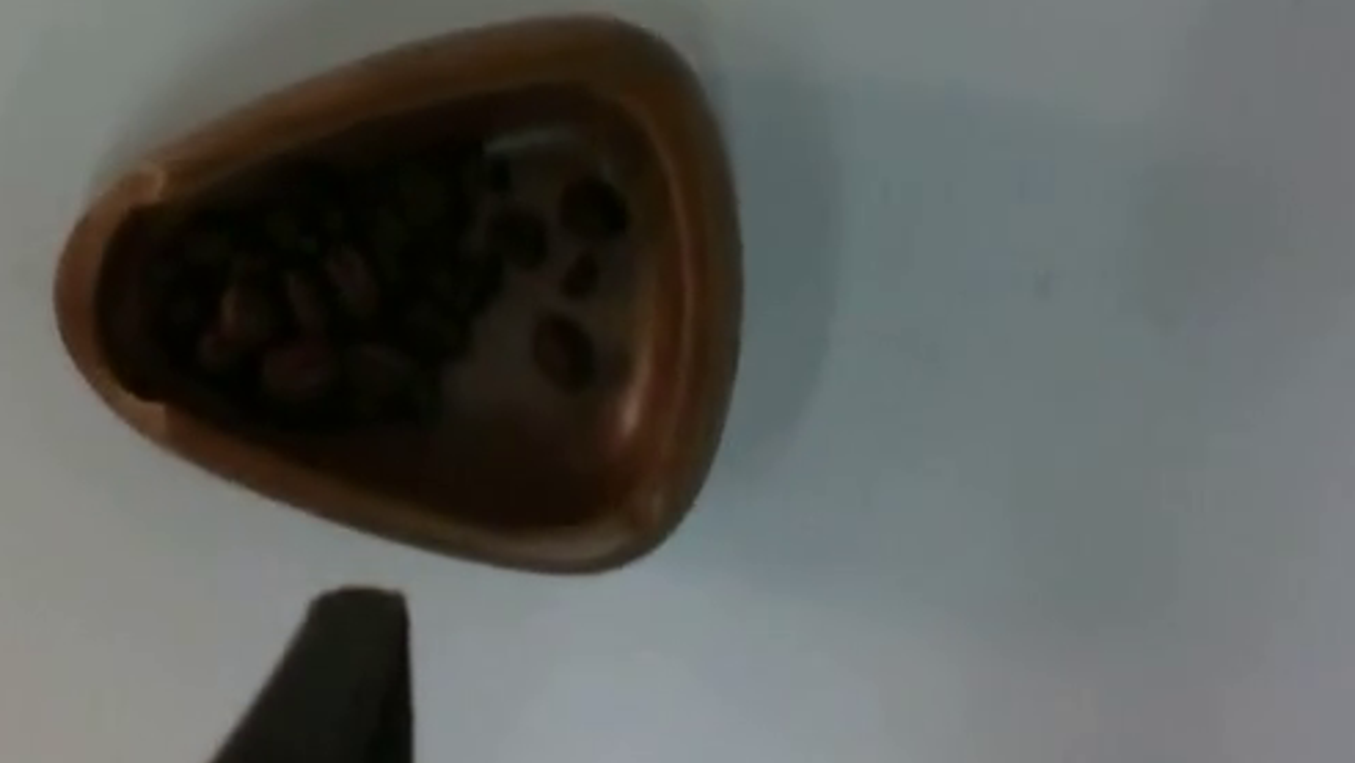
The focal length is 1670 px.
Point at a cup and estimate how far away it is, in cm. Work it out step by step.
Pixel: (662, 373)
Endpoints: (56, 294), (742, 294)
Size in the image = 742 - 56 = 686 px
Actual size ≈ 9.7 cm
Distance from the camera = focal length × actual size / size in the image = 1670 × 9.7 / 686 = 23.6 cm
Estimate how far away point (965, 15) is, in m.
0.246
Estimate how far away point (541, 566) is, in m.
0.229
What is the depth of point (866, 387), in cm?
24.9
